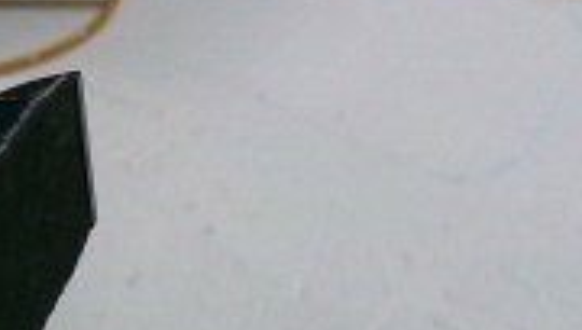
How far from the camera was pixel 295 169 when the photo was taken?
0.931ft

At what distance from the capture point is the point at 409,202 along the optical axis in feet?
0.889

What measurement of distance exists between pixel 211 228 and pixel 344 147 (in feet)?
0.227

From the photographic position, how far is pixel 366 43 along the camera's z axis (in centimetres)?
36.1

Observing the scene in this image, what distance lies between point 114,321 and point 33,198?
151 mm

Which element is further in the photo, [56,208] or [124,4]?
[124,4]

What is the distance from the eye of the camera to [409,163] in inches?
11.36

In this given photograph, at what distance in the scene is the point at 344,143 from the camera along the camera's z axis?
0.977 ft

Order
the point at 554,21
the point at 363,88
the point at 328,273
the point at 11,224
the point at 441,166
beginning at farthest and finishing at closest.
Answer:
the point at 554,21 > the point at 363,88 > the point at 441,166 > the point at 328,273 > the point at 11,224

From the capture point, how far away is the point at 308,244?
253mm

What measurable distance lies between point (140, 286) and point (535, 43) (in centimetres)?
24.1

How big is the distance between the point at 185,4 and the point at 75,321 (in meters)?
0.216

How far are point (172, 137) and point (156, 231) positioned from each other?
5.4cm

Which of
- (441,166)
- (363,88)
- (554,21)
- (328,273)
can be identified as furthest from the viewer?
(554,21)

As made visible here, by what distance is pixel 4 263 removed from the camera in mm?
78

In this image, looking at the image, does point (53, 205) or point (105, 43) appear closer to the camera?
point (53, 205)

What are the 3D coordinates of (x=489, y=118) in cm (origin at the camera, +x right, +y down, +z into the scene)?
(8.9, -2.1, 31.3)

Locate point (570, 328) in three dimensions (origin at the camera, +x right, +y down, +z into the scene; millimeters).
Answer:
(88, 51, 228)

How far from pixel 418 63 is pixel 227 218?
14.1 centimetres

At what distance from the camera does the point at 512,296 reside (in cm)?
23.8

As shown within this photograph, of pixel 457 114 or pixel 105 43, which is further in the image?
pixel 105 43

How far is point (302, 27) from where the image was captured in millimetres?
374

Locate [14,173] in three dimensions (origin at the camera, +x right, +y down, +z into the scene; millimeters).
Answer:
(-31, 1, 79)
